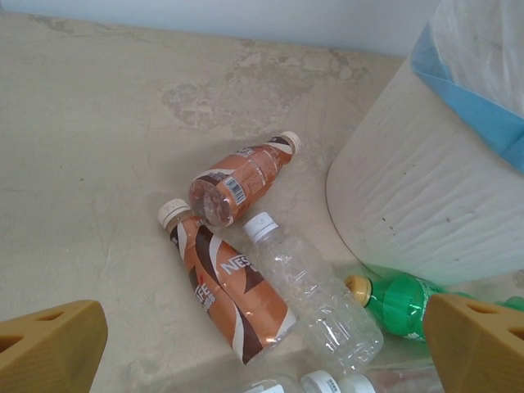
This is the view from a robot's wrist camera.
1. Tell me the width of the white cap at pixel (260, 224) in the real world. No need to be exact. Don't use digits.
two centimetres
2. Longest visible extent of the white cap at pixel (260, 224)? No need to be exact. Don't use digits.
three centimetres
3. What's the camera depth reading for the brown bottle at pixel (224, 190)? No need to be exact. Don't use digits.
thirty centimetres
